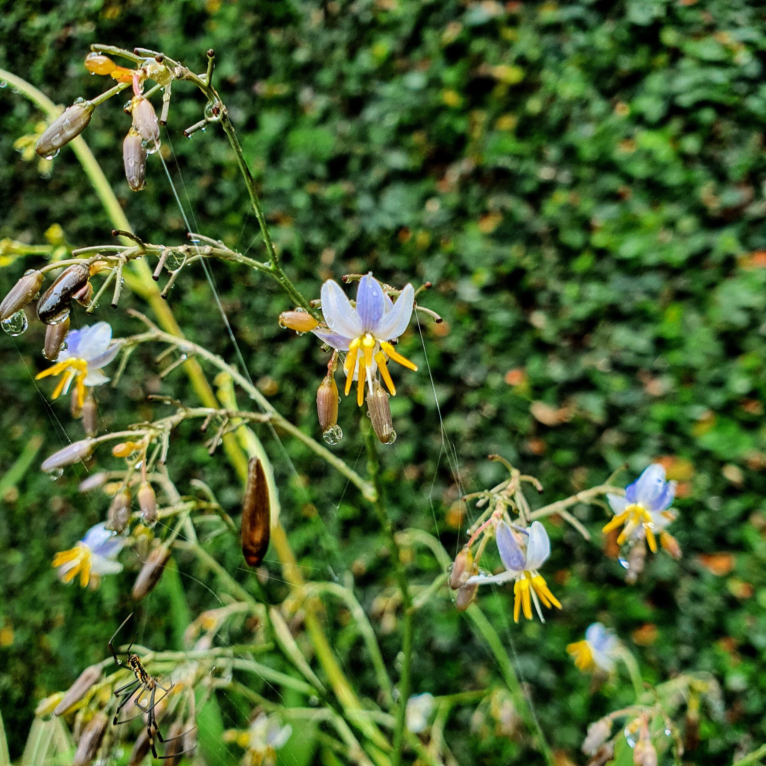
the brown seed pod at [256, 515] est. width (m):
0.004
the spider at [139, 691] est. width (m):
0.011
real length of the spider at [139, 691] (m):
0.024
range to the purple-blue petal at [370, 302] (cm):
11.3
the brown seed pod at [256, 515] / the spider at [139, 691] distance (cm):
4.5
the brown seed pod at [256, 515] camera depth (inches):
4.9
